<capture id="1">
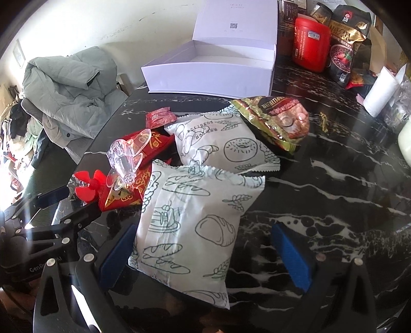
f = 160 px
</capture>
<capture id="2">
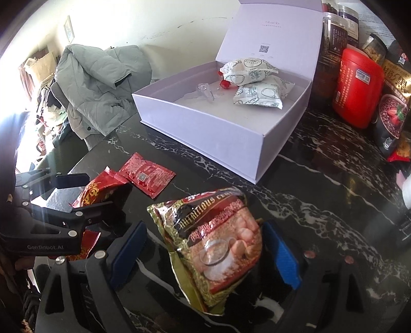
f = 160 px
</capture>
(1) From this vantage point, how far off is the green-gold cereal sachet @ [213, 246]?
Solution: 8.8 cm
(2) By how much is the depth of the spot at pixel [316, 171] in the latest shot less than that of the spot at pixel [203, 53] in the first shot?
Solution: 21.2 cm
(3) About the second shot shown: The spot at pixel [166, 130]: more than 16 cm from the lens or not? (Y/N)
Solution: Y
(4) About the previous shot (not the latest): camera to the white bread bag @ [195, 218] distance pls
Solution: 8.5 cm
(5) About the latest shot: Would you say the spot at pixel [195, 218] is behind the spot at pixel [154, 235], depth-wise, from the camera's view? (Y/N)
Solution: N
